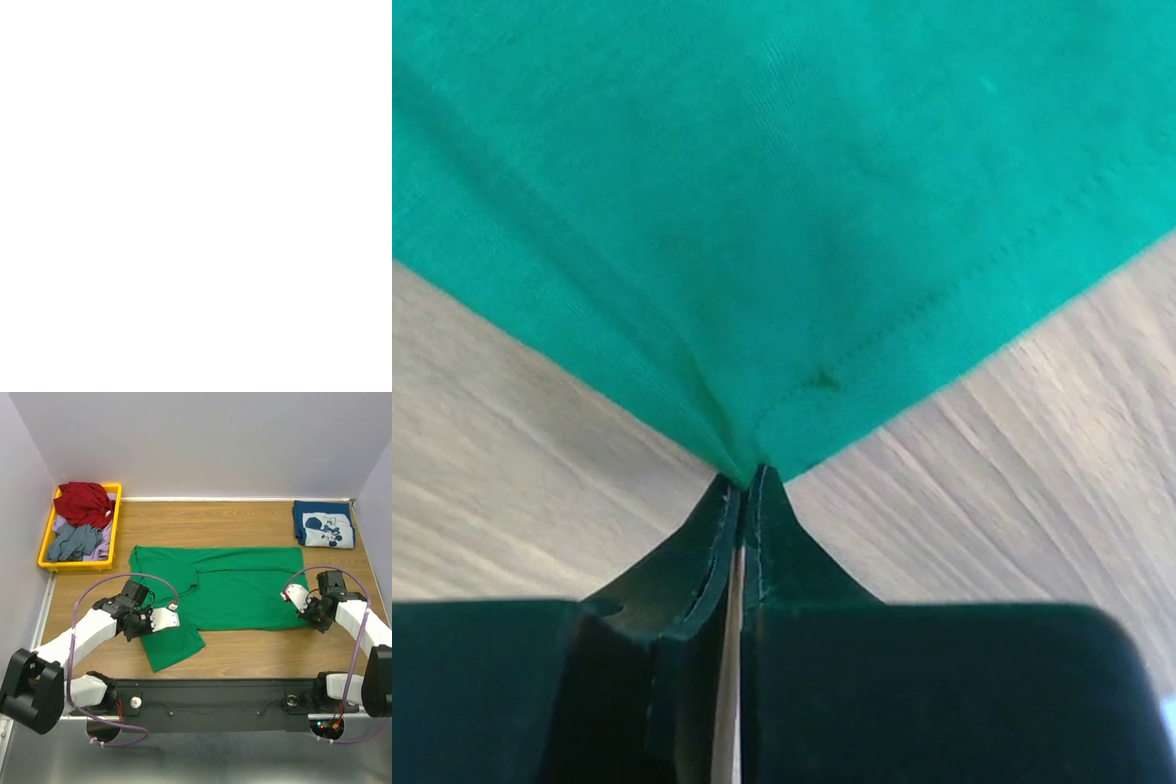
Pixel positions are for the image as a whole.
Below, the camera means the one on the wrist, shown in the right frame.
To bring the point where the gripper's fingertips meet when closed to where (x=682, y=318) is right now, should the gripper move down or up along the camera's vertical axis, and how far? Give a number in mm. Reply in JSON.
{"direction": "up", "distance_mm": 35}

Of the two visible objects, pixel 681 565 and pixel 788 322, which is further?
pixel 788 322

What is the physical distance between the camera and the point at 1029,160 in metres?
0.121

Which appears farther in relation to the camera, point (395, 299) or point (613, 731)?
point (395, 299)

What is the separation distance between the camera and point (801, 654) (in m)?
0.032

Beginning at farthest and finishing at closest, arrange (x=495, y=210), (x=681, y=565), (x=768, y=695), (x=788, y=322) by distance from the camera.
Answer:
(x=788, y=322), (x=495, y=210), (x=681, y=565), (x=768, y=695)

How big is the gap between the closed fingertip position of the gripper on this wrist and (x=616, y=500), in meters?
0.033

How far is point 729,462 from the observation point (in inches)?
6.01

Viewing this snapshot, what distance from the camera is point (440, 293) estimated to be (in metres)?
0.116

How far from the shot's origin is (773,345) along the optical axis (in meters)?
0.137

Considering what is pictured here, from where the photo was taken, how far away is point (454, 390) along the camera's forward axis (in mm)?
129

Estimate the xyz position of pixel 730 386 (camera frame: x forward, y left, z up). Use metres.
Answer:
(0.141, 0.012, 0.001)

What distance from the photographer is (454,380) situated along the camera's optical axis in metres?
0.127

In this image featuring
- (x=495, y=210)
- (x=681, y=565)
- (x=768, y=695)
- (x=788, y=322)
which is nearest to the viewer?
(x=768, y=695)

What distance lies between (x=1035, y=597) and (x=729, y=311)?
0.492 ft

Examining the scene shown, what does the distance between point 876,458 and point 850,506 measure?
0.67 inches

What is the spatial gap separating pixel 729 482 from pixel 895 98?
79 mm

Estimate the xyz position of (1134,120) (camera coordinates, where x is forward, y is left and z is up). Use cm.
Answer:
(11.9, -6.4, 5.0)

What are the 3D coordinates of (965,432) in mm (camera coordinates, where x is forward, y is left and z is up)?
(160, -45, -10)

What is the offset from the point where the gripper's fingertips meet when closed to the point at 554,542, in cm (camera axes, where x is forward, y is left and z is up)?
(1.0, 4.9, -1.7)

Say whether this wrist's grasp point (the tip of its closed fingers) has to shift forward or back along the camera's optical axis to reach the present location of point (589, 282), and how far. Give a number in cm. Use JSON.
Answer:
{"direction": "back", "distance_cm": 2.7}

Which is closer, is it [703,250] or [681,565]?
[681,565]

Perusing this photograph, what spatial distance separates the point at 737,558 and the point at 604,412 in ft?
0.189

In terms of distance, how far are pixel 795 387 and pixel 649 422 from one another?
3.3 centimetres

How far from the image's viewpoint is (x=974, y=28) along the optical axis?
10.6cm

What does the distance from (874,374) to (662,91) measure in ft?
0.237

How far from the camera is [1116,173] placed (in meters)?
0.125
